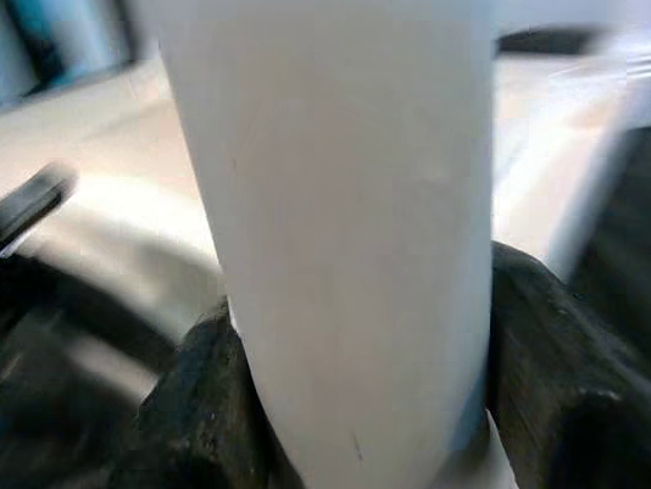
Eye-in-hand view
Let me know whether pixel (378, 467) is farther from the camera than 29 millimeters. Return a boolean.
true
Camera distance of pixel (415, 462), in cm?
I'd say 6.7 centimeters.
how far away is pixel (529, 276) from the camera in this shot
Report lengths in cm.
Estimated at 7.0 centimeters.
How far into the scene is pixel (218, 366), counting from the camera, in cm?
It's 6.3 centimeters away.
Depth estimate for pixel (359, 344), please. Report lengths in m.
Depth: 0.058 meters.
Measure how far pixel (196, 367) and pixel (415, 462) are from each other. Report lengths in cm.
About 3.2 centimeters apart.
